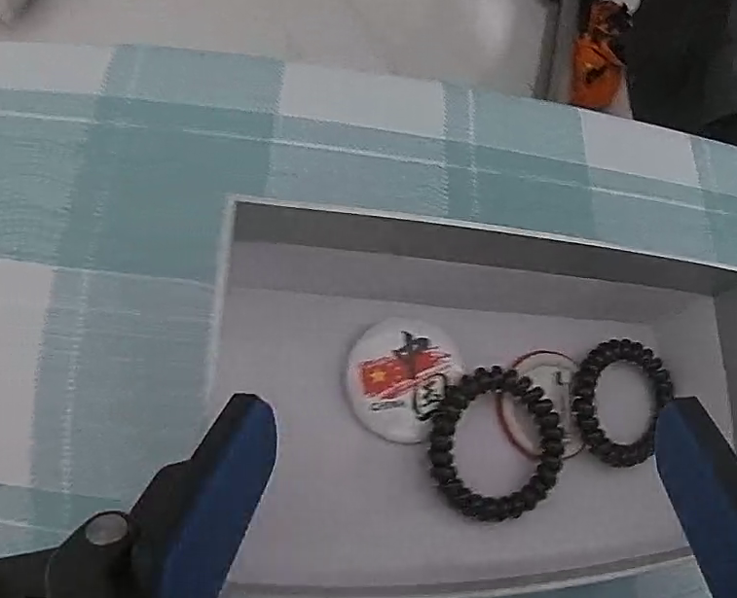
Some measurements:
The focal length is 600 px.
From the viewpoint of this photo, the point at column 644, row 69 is 499 millimetres away.
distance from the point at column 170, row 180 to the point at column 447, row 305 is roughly 111 millimetres
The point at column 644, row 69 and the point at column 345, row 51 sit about 450 millimetres from each other.
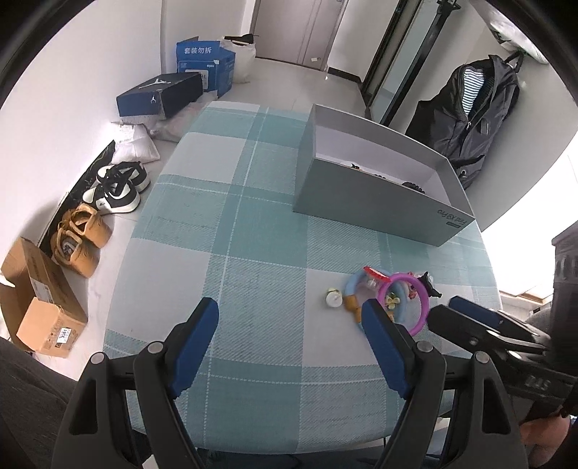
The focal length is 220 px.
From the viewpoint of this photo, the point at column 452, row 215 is 169 millimetres away.
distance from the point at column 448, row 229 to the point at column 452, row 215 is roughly 27 millimetres
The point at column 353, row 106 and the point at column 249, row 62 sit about 817 millimetres from each other.
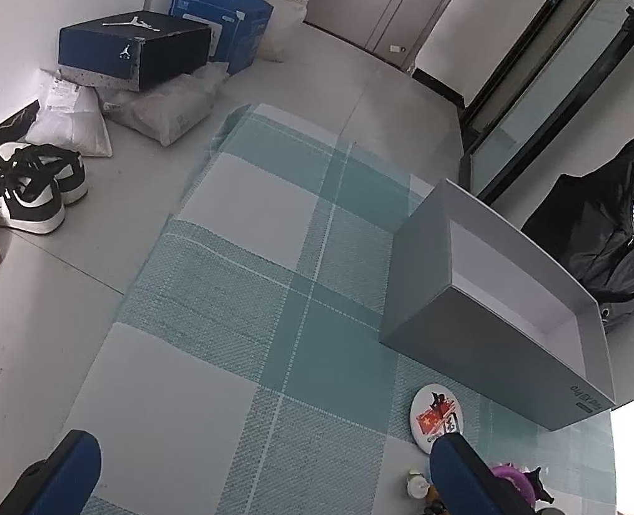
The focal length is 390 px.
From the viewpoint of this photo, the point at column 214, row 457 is 141 millimetres away.
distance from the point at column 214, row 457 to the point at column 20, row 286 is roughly 604 millimetres
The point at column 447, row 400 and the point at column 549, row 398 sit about 84 millimetres from each other.
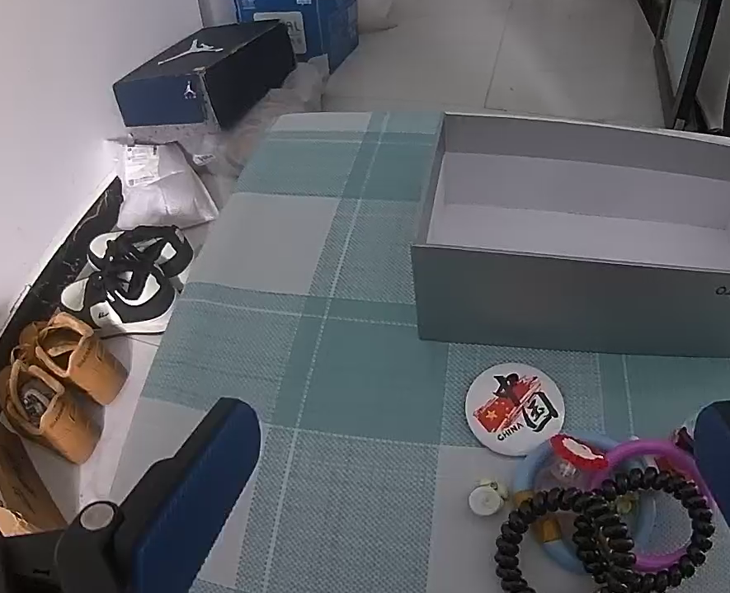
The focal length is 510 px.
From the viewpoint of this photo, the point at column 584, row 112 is 1098 millimetres away.
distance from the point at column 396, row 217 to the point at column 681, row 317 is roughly 166 millimetres
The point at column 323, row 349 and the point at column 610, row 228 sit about 171 millimetres from each other.
